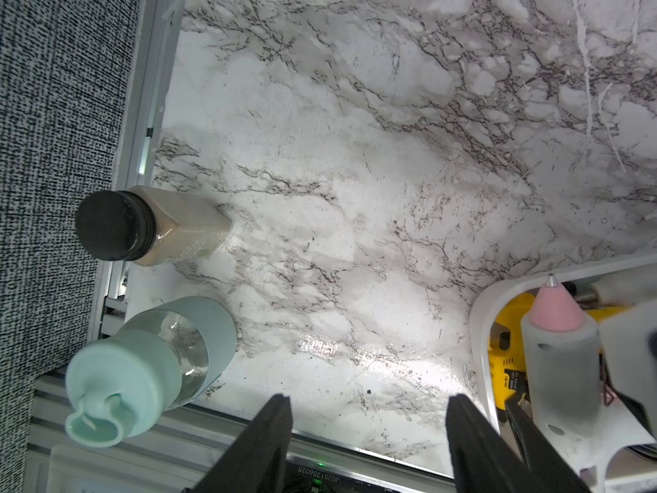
Sideways, where's the brown bottle seen at (x=150, y=226) compared to the fingertips? Round it.
14 centimetres left

In the end effector's frame, what displacement reaches the black lid seen at (x=115, y=218)? Round it.
15 centimetres left, 3 centimetres up, 10 centimetres forward

Is the gripper going to be short of the brown bottle seen at (x=150, y=226) even after moving 7 centimetres in the direction it points?
Yes

